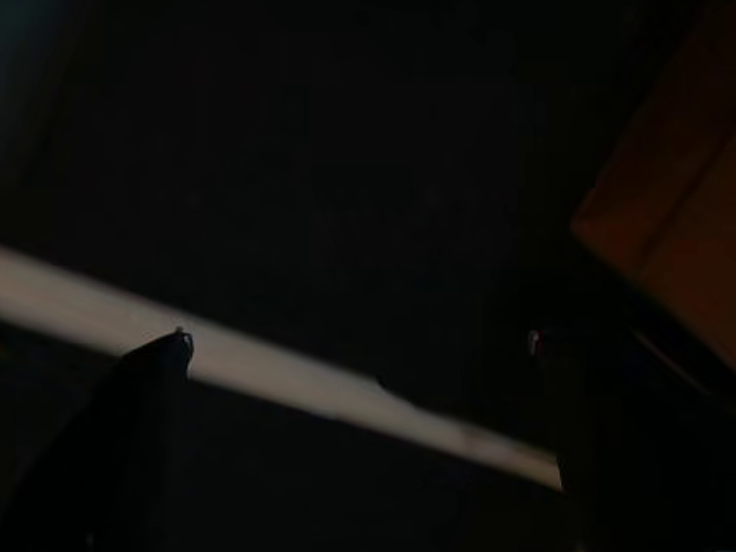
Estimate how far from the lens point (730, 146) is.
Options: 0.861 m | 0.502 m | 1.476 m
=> 0.502 m
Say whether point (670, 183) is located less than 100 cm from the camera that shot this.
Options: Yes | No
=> Yes
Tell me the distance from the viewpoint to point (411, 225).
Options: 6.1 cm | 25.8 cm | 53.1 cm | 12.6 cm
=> 53.1 cm
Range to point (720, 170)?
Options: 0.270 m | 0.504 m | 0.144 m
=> 0.504 m
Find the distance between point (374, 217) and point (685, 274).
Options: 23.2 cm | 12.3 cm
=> 23.2 cm
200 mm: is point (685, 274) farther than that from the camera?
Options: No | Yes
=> Yes
